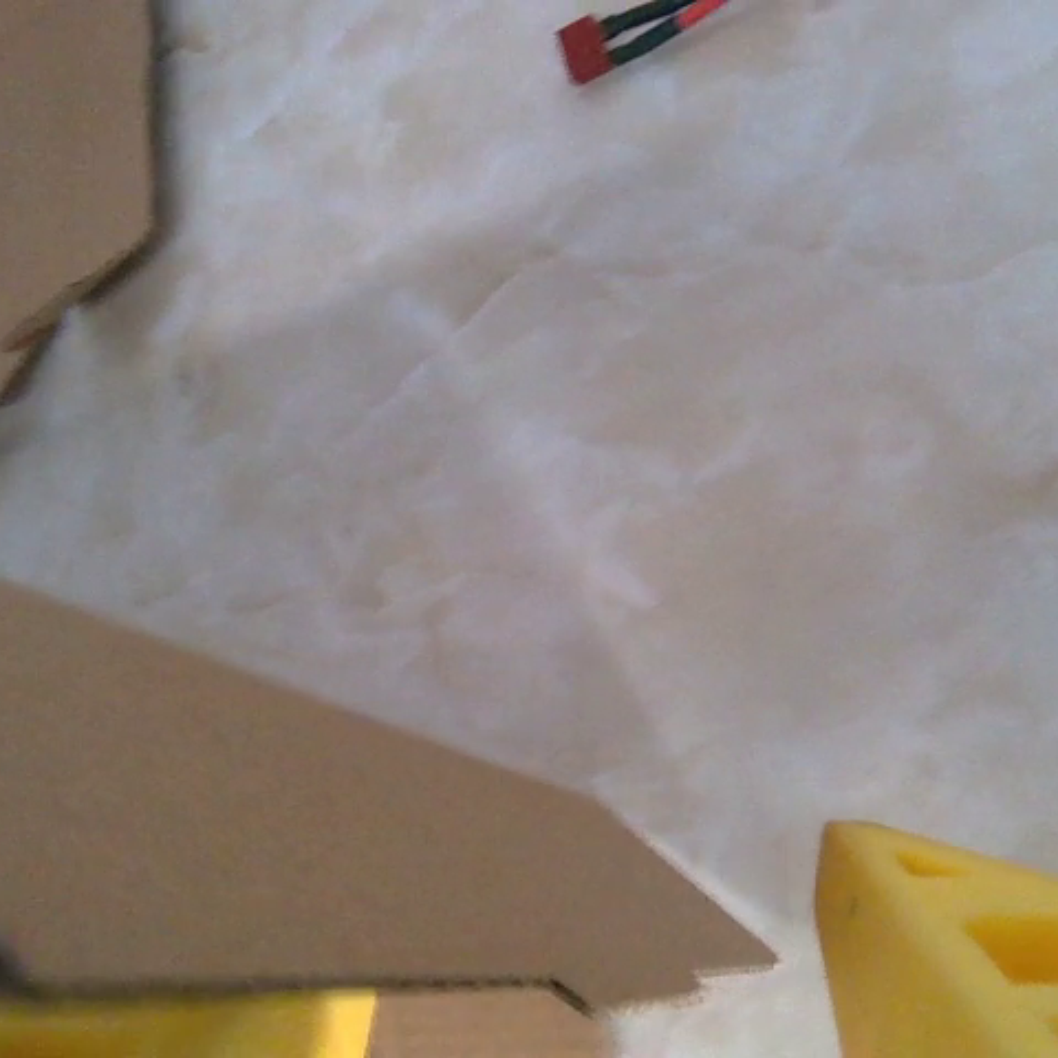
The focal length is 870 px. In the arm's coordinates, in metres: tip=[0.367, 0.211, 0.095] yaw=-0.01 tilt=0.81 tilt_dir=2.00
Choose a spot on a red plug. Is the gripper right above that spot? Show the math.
Red plug: at (583, 38)
Where the gripper would land: (778, 822)
Error right in the image ~ -0.036 m
Error up in the image ~ 0.190 m
Image right, in the arm's axes = (cos(yaw), sin(yaw)) = (cos(-0.01), sin(-0.01)) = (1.000, -0.010)
Image up, in the arm's axes = (-sin(yaw), cos(yaw)) = (0.010, 1.000)
Move = error right * image right + error up * image up = -0.036 * (1.000, -0.010) + 0.190 * (0.010, 1.000) = (-0.034, 0.190) m
Target = tip + move = (0.367, 0.211) + (-0.034, 0.190) = (0.333, 0.401) m
Distance to move = sqrt((-0.034)**2 + 0.190**2) = 0.193 m
Lined up (within 0.02 m)? 0.193 >= 0.02, so no
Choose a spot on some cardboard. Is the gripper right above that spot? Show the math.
Cardboard: at (23, 175)
Where the gripper would land: (778, 822)
Error right in the image ~ -0.255 m
Error up in the image ~ 0.217 m
Image right, in the arm's axes = (cos(yaw), sin(yaw)) = (cos(-0.01), sin(-0.01)) = (1.000, -0.010)
Image up, in the arm's axes = (-sin(yaw), cos(yaw)) = (0.010, 1.000)
Move = error right * image right + error up * image up = -0.255 * (1.000, -0.010) + 0.217 * (0.010, 1.000) = (-0.253, 0.220) m
Target = tip + move = (0.367, 0.211) + (-0.253, 0.220) = (0.114, 0.431) m
Distance to move = sqrt((-0.253)**2 + 0.220**2) = 0.335 m
Lined up (within 0.02 m)? 0.335 >= 0.02, so no
